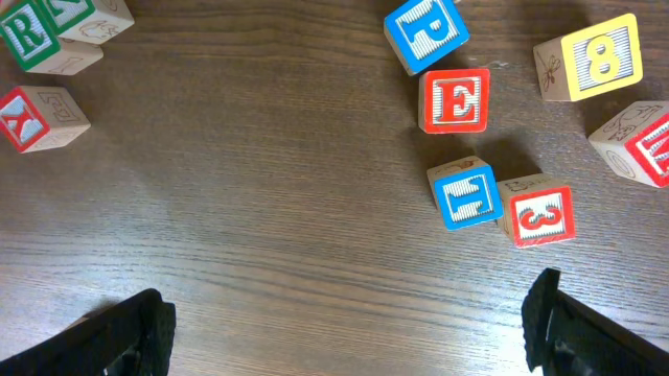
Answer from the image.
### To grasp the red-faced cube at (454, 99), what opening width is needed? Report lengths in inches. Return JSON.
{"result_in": 1.3}

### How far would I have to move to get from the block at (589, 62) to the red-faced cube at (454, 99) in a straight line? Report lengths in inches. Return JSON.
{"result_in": 2.4}

